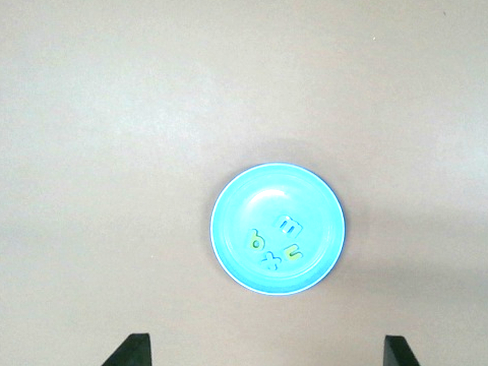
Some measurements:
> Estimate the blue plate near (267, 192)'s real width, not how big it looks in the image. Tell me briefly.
The blue plate near (267, 192) measures 201 mm across.
